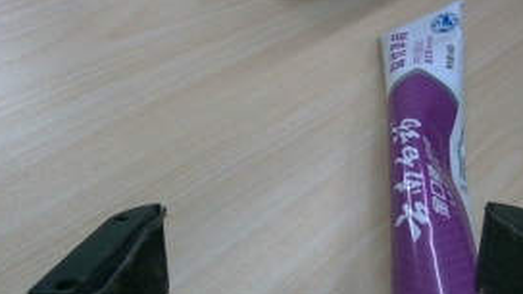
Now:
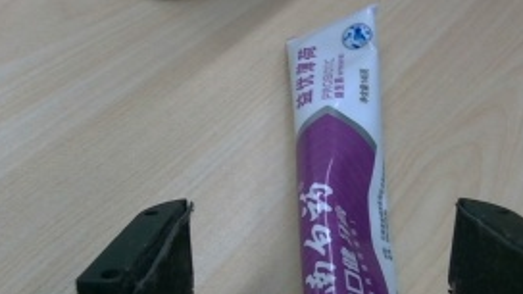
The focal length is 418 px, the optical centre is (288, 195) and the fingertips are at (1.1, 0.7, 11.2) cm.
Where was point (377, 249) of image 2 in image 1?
[456, 181]
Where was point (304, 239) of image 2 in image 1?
[395, 158]
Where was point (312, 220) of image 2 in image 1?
[403, 143]
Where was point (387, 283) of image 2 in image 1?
[465, 204]
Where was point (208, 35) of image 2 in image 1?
[315, 23]
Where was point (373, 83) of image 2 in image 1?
[458, 56]
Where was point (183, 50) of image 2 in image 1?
[293, 32]
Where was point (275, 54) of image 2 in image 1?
[370, 42]
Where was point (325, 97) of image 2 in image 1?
[416, 62]
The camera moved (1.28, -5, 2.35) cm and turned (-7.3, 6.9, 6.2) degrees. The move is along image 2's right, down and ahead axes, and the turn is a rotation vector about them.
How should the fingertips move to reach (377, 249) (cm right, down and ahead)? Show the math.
Match in image 1: (456, 181)
Lens distortion: small
With the camera's turn undone = (456, 181) rotated by (7.3, -6.9, -6.2) degrees = (397, 114)
Parallax in y = 114 - 249 = -135 px
Pixels from centre = 114 - 195 = -81 px
Depth = (focal length × move down - pixels from centre × move ahead) / parallax = (418 × (-5) - (-81) × 2.35) / (-135) = (-2090 - (-190.35)) / (-135) = -1899.65 / (-135) = 14.1 cm
Right of the camera = (x - centre x) × depth / focal length = (377 - 288) × 14.1 / 418 = 3.0 cm
Down from the camera = (y - centre y) × depth / focal length = (249 - 195) × 14.1 / 418 = 1.8 cm
Offset = (right, down, depth) - fingertips = (3.0, 1.8, 14.1) - (1.1, 0.7, 11.2) = (1.9, 1.1, 2.9) cm
Between the fingers? no
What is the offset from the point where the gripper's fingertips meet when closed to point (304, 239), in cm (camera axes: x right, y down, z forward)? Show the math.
Match in image 1: (395, 158)
Lens distortion: small
With the camera's turn undone = (395, 158) rotated by (7.3, -6.9, -6.2) degrees = (337, 96)
Parallax in y = 96 - 239 = -143 px
Pixels from centre = 96 - 195 = -99 px
Depth = (focal length × move down - pixels from centre × move ahead) / parallax = (418 × (-5) - (-99) × 2.35) / (-143) = (-2090 - (-232.65)) / (-143) = -1857.35 / (-143) = 13.0 cm
Right of the camera = (x - centre x) × depth / focal length = (304 - 288) × 13.0 / 418 = 0.5 cm
Down from the camera = (y - centre y) × depth / focal length = (239 - 195) × 13.0 / 418 = 1.4 cm
Offset = (right, down, depth) - fingertips = (0.5, 1.4, 13.0) - (1.1, 0.7, 11.2) = (-0.6, 0.7, 1.8) cm
Between the fingers? maybe
